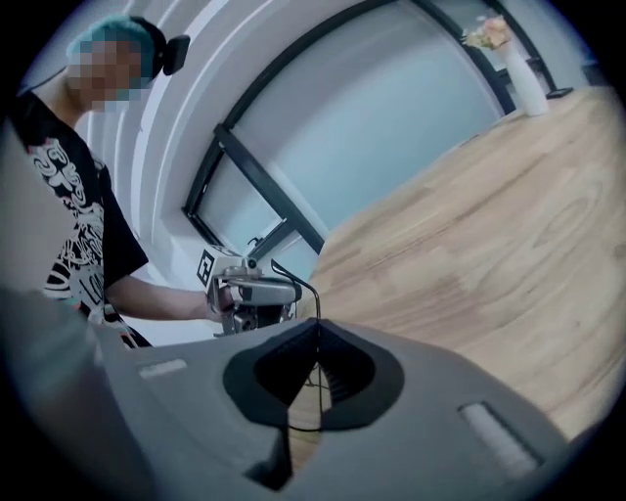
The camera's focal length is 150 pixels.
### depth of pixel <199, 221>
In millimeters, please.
Approximately 1322 mm

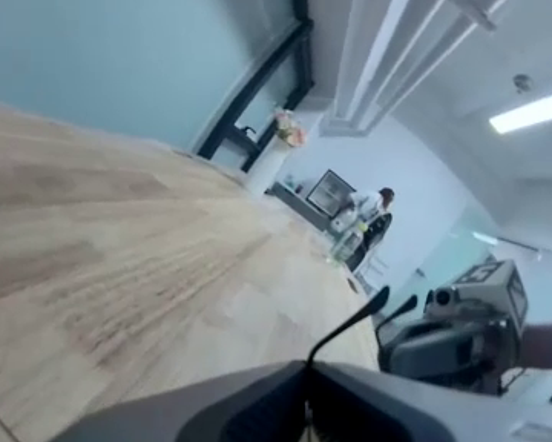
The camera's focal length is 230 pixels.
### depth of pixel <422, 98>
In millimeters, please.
Approximately 3306 mm

